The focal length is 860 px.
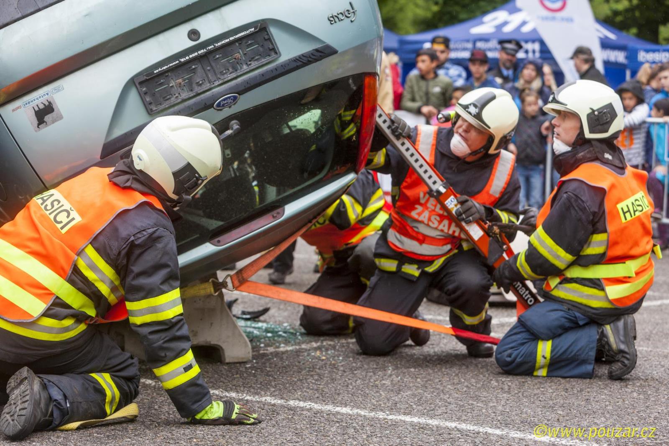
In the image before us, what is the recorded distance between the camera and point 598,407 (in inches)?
154

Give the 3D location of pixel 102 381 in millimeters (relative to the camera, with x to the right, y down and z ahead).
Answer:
(-962, 659, 3553)

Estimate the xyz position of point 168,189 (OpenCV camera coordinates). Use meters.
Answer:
(-0.67, -0.13, 3.45)

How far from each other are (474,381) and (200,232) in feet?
5.23

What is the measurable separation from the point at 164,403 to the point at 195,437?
1.87ft

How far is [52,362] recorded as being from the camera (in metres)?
3.49

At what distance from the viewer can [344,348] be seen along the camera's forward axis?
518 centimetres

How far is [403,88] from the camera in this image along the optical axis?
473 inches

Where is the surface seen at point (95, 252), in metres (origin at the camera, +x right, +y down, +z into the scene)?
(-0.92, 0.11, 3.31)

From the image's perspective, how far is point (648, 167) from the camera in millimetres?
10008

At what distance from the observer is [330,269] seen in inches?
227

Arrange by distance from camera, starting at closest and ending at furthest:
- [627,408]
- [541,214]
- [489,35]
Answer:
[627,408] < [541,214] < [489,35]

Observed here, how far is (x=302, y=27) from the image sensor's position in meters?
3.81

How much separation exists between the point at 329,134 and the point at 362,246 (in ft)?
4.71

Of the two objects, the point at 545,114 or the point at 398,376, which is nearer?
the point at 398,376

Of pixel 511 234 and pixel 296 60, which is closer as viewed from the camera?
pixel 296 60

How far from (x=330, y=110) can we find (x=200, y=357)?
1633mm

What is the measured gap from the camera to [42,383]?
11.0ft

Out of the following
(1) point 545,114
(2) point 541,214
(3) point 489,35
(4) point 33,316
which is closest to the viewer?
(4) point 33,316

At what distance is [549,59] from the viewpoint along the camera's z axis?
44.1 feet

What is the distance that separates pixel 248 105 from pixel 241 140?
223mm

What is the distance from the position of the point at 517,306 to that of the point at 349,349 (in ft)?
3.63

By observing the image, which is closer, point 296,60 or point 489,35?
point 296,60
